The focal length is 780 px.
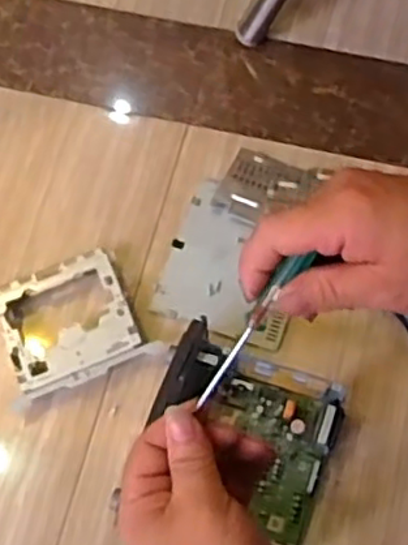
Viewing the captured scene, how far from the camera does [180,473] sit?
1.303 ft

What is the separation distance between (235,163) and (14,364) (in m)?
0.35

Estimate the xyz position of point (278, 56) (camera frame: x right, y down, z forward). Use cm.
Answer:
(9.9, -28.4, 102.6)

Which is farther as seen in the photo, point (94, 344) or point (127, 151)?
point (127, 151)

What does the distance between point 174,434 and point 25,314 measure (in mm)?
519

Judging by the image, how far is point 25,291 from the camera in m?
0.89

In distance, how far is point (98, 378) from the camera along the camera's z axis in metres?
0.87

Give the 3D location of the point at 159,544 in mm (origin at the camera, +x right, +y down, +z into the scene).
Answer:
(-21, 132, 376)

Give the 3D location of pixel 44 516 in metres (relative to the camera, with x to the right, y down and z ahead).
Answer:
(-0.167, 0.257, 0.823)

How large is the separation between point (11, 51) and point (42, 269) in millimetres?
334

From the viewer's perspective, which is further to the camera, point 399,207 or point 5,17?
point 5,17

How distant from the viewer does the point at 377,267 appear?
36.6 cm

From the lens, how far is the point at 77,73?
102.7 cm

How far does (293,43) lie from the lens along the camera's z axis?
40.82 inches

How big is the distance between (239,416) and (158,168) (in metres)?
0.33

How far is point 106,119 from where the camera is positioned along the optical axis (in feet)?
3.26

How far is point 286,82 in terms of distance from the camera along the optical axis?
100.6cm

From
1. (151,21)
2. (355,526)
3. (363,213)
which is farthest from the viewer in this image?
(151,21)

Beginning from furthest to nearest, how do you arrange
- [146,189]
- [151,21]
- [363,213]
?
[151,21] → [146,189] → [363,213]

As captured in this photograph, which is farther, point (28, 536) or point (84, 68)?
point (84, 68)

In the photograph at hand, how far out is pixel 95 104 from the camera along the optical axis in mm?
1005

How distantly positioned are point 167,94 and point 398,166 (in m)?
0.31
